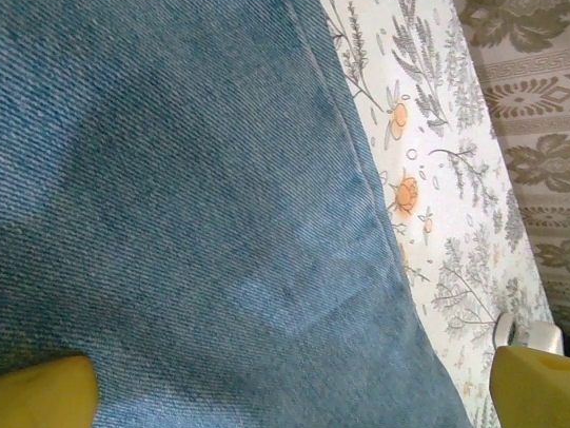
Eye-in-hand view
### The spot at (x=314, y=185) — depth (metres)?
0.152

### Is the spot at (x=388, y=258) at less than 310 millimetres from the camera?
Yes.

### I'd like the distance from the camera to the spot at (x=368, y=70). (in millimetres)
171

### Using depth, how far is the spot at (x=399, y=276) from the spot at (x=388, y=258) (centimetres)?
1.5

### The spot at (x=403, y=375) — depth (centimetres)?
19.4

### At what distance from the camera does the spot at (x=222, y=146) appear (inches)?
4.8

